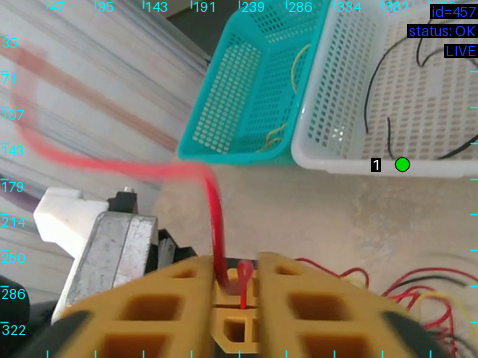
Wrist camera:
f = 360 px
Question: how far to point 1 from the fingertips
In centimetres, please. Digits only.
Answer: 31.8

